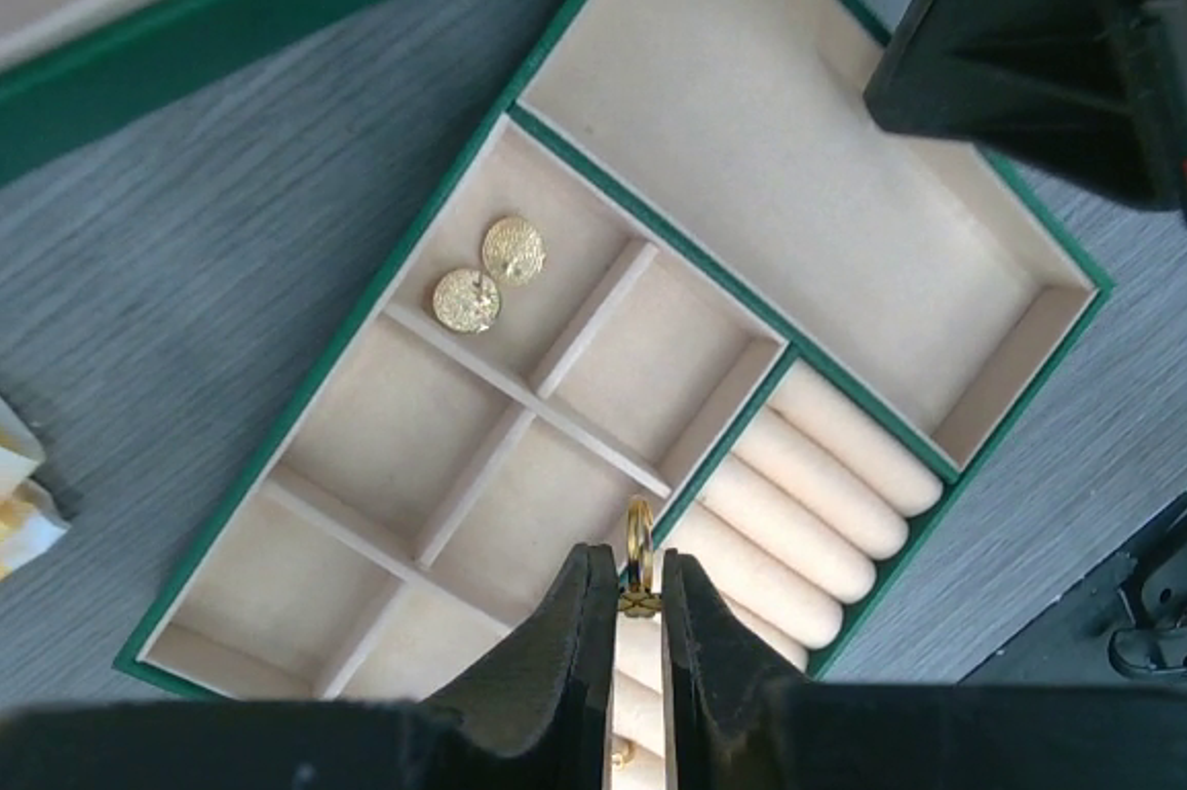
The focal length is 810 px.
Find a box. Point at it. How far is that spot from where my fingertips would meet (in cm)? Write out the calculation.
Where the fingertips would meet: pixel (636, 571), depth: about 14.9 cm
Box: pixel (769, 261), depth: about 20.9 cm
Ahead = object depth - fingertip depth = 20.9 - 14.9 = 6.0 cm
Right of the fingertips: about 3.3 cm
Down from the fingertips: about -7.3 cm
Total distance = sqrt(ahead^2 + right^2 + down^2) = sqrt(6.0^2 + 3.3^2 + (-7.3)^2) = 10.0 cm
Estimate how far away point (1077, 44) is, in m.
0.139
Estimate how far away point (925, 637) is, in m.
0.290
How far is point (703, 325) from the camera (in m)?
0.207
